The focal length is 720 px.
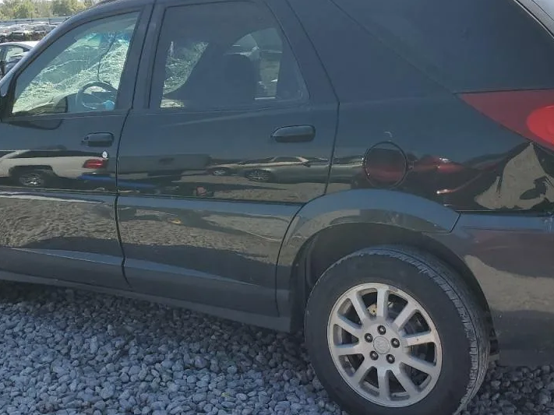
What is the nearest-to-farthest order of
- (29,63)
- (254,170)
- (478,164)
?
1. (478,164)
2. (254,170)
3. (29,63)

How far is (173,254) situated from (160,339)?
2.54 ft

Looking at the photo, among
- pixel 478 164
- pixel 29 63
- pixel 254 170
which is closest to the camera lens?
pixel 478 164

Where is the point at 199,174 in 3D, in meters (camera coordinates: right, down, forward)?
(-0.37, -0.16, 3.45)

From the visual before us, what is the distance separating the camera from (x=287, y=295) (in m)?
3.30

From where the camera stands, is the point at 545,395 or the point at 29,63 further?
the point at 29,63

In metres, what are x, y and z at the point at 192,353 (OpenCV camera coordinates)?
(-0.46, 0.81, 3.99)

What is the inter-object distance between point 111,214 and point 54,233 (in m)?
0.52

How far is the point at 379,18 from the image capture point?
3.02 metres

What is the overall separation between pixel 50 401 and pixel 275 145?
5.60ft

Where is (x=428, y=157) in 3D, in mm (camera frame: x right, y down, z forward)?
(590, -195, 2788)

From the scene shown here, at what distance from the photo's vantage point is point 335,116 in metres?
3.02

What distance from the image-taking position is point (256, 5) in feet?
11.1

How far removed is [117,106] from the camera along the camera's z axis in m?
3.81

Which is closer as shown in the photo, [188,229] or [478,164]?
[478,164]

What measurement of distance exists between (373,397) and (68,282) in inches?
79.3

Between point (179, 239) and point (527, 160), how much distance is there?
5.72 ft

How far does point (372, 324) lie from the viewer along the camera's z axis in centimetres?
302

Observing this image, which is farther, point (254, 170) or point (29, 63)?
point (29, 63)

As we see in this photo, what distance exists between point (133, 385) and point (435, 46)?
224 centimetres

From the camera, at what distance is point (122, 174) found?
3.74m

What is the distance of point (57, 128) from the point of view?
4.03 m

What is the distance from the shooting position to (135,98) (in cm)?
374
